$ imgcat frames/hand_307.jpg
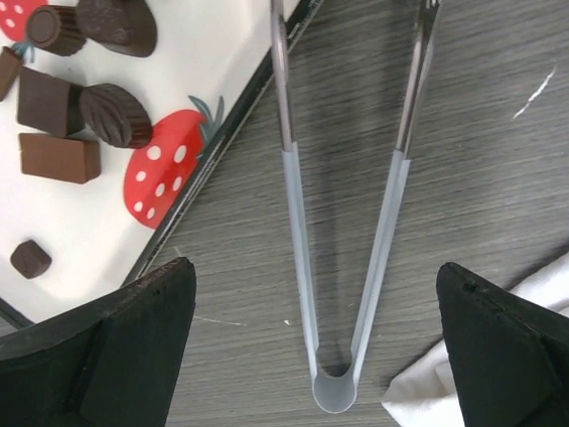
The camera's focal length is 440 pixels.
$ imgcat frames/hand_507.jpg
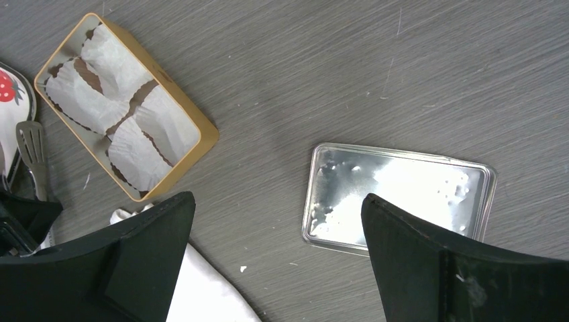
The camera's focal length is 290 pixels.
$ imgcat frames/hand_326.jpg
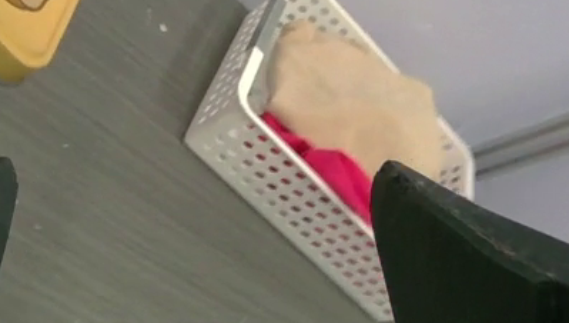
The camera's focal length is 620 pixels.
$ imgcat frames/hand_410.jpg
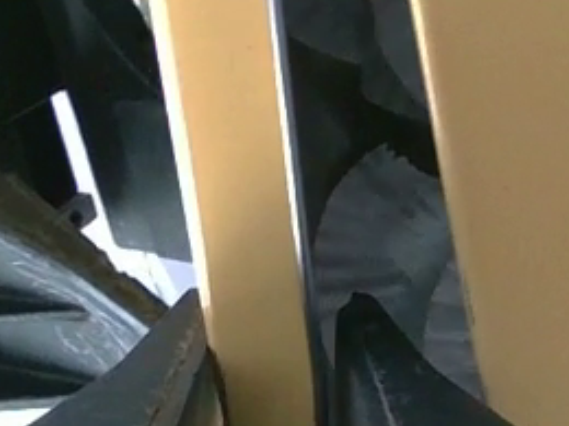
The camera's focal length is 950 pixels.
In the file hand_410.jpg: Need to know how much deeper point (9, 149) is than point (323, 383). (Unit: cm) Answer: Just about 12.6 centimetres.
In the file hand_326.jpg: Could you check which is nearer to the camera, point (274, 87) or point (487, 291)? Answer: Point (487, 291) is the nearer one.
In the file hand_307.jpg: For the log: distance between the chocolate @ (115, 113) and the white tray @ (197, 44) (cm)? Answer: They're about 5.0 centimetres apart.
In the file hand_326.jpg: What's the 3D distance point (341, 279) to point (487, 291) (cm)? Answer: 49.8 centimetres or so.
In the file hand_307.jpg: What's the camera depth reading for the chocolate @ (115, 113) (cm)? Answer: Close to 20.8 centimetres.
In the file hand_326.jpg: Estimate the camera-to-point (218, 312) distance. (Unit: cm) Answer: Looks like 48.1 centimetres.
